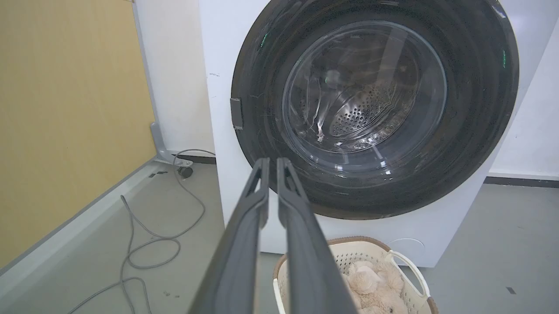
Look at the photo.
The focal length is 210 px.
Input: Are the camera and the spot at pixel [297, 96] separated by more than 20 cm?
Output: Yep.
Input: Estimate how far from the lens the spot at pixel [362, 190] is.
Output: 46.7 cm.
Input: Which one is less deep in the scene, the spot at pixel [108, 27] or the spot at pixel [403, 243]?
Output: The spot at pixel [403, 243].
Input: Which is further off, the spot at pixel [483, 251] or the spot at pixel [398, 225]?
Output: The spot at pixel [483, 251].
Input: Are the camera and the spot at pixel [446, 49] separated by more than 50 cm?
Output: Nope.
